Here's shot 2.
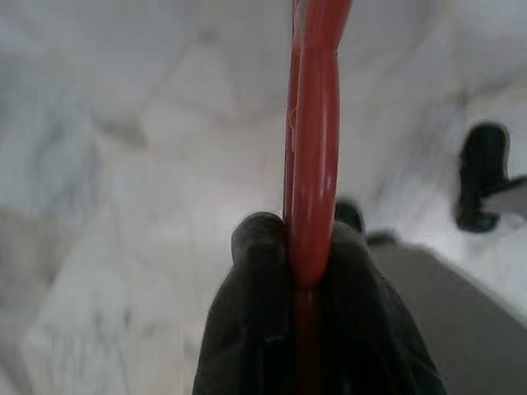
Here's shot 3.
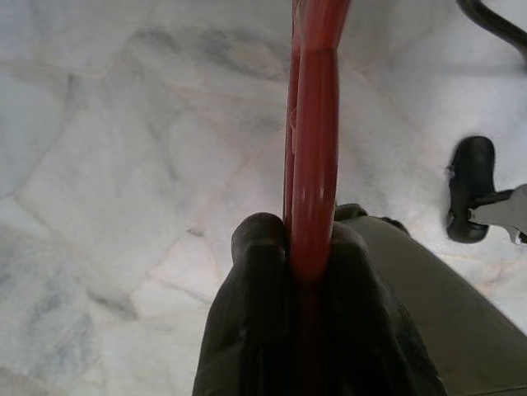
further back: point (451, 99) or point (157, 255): Point (157, 255).
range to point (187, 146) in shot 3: 63.4cm.
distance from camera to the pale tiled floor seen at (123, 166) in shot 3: 65.1cm.
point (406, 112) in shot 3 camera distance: 59.5cm.
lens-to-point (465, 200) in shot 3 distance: 59.6cm.
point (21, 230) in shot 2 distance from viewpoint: 75.5cm.
